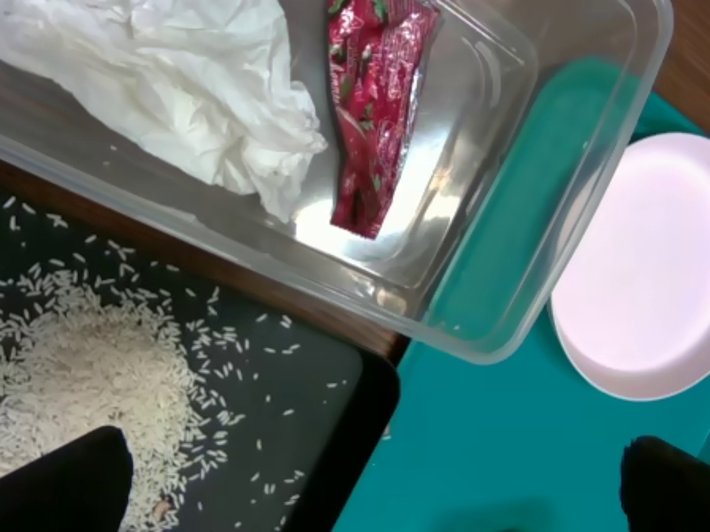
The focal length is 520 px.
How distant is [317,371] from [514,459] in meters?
0.163

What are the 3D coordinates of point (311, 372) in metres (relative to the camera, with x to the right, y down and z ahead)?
(-0.026, 0.065, 0.314)

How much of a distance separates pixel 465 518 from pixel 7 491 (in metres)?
0.349

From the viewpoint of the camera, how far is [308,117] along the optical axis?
0.270 m

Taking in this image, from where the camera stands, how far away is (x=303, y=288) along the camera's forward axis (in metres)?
0.298

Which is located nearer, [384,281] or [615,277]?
[384,281]

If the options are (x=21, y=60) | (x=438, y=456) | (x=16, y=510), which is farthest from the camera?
(x=438, y=456)

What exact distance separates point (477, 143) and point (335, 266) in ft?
0.377

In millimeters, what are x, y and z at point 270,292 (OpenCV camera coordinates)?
(-49, 15, 303)

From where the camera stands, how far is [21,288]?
0.269m

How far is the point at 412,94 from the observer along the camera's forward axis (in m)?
0.262

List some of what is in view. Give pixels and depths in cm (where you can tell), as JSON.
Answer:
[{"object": "black tray", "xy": [316, 399], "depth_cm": 31.8}, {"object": "teal tray", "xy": [504, 431], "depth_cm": 35.5}, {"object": "clear tub", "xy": [568, 162]}, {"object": "red wrapper", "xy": [370, 114], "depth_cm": 26.1}, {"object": "white tissue", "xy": [171, 67], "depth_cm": 24.0}]

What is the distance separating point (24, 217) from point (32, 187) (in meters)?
0.016

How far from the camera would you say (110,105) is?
23.3cm

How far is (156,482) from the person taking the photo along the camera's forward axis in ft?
0.988

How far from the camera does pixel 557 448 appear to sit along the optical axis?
369mm

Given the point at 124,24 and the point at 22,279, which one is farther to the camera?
the point at 22,279

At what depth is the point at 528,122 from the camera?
12.08 inches
